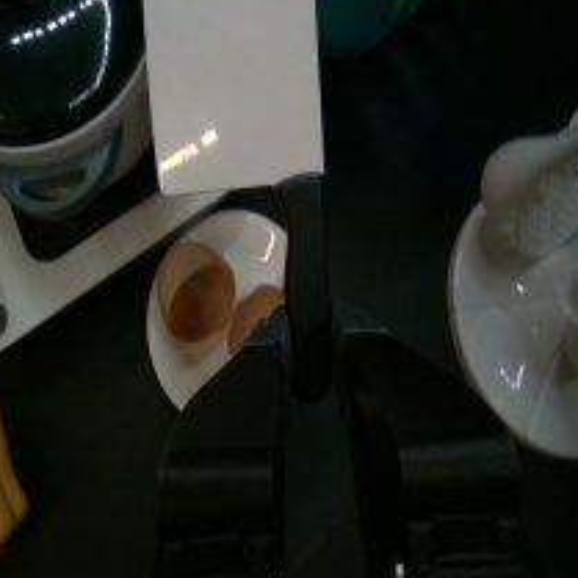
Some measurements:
Estimate the true distance between point (554, 363) and point (540, 349).
1 cm
does point (341, 441) exceed 60 cm in distance from the camera
a. No b. Yes
a.
Report the depth value at point (554, 363).
a. 18 cm b. 39 cm c. 26 cm d. 12 cm
c.
please estimate depth for point (324, 430)
a. 26 cm b. 86 cm c. 47 cm d. 158 cm
a.
depth of point (194, 230)
a. 12 cm b. 6 cm c. 25 cm d. 3 cm
c.
Camera-to-point (540, 349) range?
a. 78 cm b. 27 cm c. 16 cm d. 45 cm
b.
